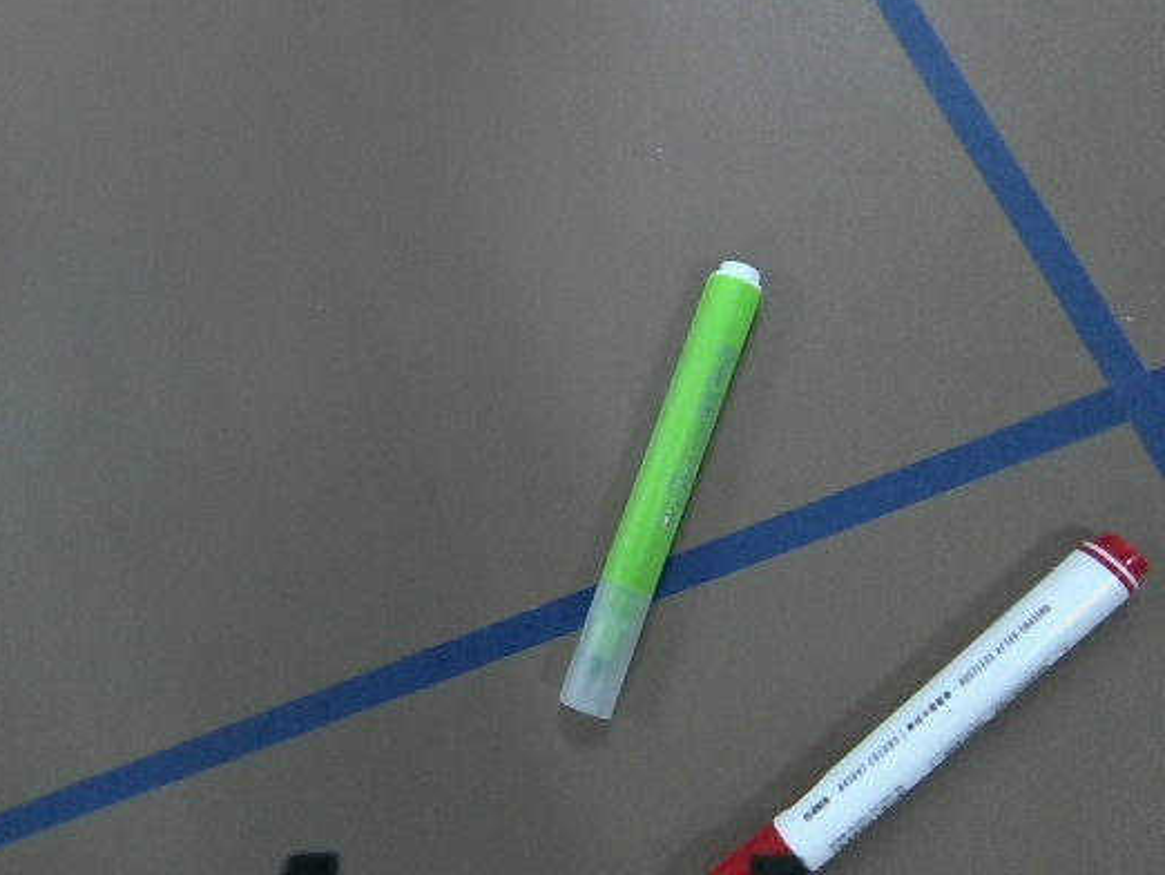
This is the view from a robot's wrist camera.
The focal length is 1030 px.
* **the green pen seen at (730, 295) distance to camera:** 29.6 centimeters
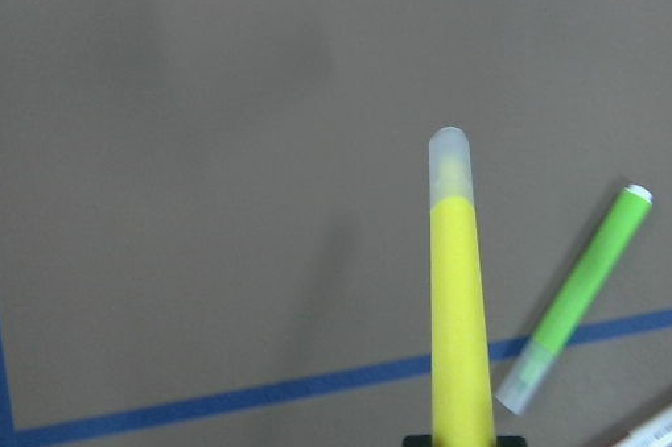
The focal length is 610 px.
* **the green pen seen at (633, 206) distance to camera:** 33.3 centimeters
